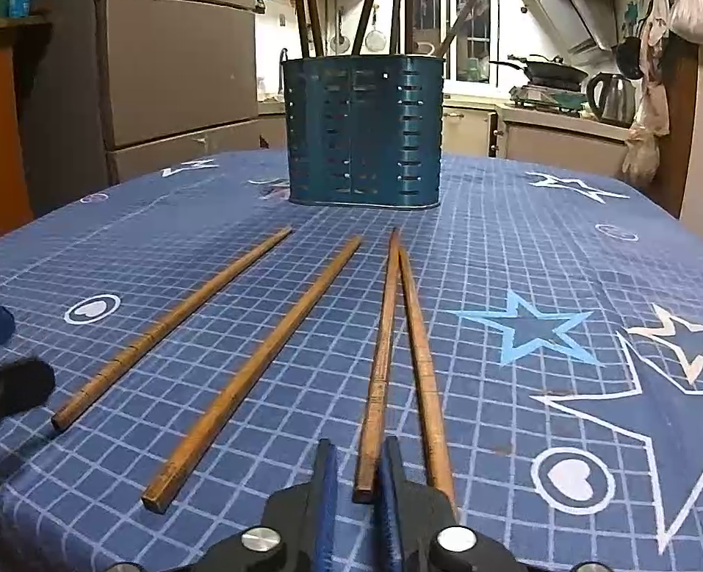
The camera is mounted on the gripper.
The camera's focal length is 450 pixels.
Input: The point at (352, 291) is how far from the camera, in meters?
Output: About 0.243 meters.
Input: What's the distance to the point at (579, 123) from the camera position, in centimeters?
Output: About 135.8 centimeters.
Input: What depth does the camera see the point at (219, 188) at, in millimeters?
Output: About 516 millimeters.
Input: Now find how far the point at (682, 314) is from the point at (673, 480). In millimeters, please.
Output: About 146 millimeters.
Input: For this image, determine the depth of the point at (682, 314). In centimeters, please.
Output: About 21.6 centimeters.
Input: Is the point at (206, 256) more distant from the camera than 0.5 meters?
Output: No.
